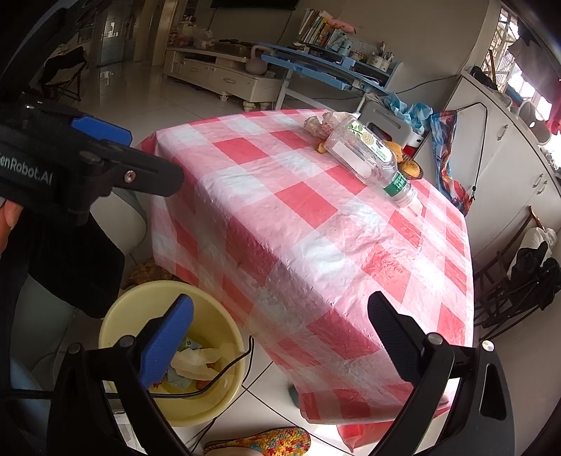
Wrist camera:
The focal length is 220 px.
(1) How far from the camera would you say pixel (437, 146) is? (Unit: inches)
Solution: 34.8 inches
(2) Say the depth of pixel (292, 161). (Unit: inches)
Solution: 11.0 inches
(3) Give me the depth of pixel (258, 76). (Unit: inches)
Solution: 49.7 inches
(4) Tell me the distance between pixel (153, 337) and pixel (188, 133). (Unit: inches)
Solution: 10.3 inches
(5) Next, the distance between pixel (258, 76) and pixel (292, 161). (Unit: inches)
Solution: 57.7 inches
(6) Can you tell how far pixel (153, 337) is from the camera? (Unit: inches)
Solution: 2.6 inches
